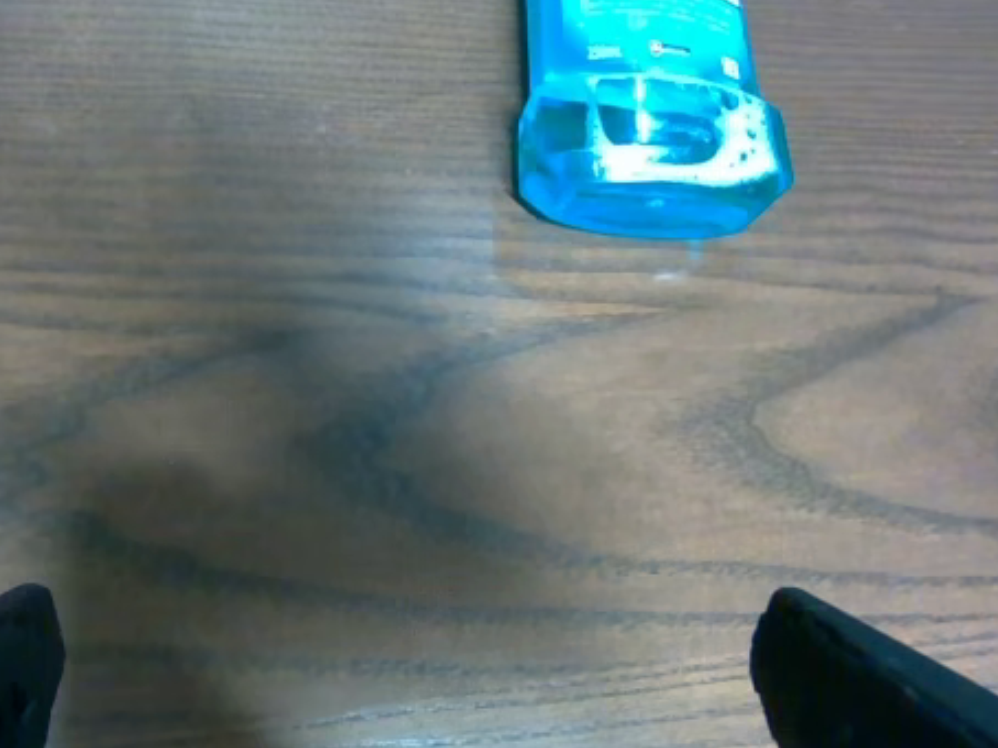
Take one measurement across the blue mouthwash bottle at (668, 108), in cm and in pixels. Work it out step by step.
Physical size ≈ 6.9 cm
Endpoints: (524, 108), (774, 108)
Size in the image = 774 - 524 = 250 px
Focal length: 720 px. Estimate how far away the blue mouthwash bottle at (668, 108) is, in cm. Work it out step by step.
Depth = focal length · physical size / size in the image = 720 · 6.9 / 250 = 19.9 cm
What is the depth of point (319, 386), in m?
0.188
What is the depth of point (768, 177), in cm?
19.2
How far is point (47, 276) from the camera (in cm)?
18.6
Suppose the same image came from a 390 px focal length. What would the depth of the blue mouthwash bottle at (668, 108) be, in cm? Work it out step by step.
Depth = focal length · physical size / size in the image = 390 · 6.9 / 250 = 10.8 cm
